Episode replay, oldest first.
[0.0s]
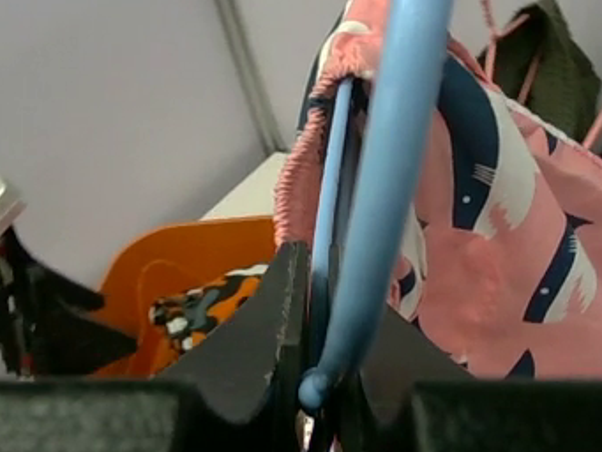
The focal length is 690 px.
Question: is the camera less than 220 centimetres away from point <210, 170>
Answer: yes

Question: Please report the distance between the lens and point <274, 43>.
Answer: Its depth is about 116.2 centimetres.

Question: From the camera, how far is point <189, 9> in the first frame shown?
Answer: Roughly 110.4 centimetres.

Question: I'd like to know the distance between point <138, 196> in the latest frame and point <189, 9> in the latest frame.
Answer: ~31.5 centimetres

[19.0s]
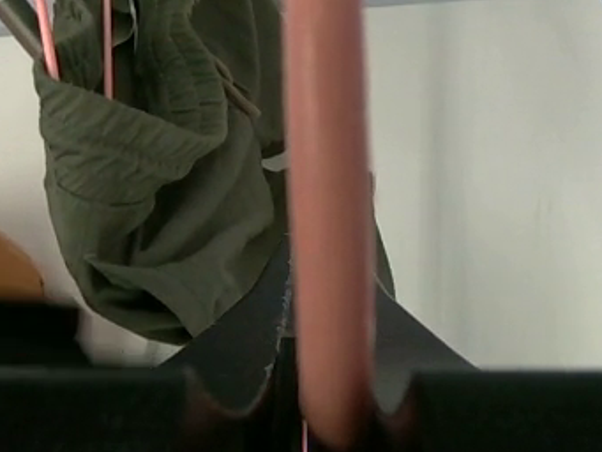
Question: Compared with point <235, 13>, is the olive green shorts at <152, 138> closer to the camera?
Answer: yes

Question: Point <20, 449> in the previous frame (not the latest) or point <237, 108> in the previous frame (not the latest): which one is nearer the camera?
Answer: Point <20, 449> in the previous frame (not the latest) is nearer the lens.

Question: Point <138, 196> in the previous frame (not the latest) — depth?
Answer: 113.5 centimetres.

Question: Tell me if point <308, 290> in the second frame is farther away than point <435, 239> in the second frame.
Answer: no

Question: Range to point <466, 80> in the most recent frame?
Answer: About 69.1 centimetres.

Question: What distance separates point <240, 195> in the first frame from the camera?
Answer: Somewhere near 121.8 centimetres.

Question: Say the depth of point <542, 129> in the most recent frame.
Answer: The camera is 64.6 centimetres from point <542, 129> in the most recent frame.

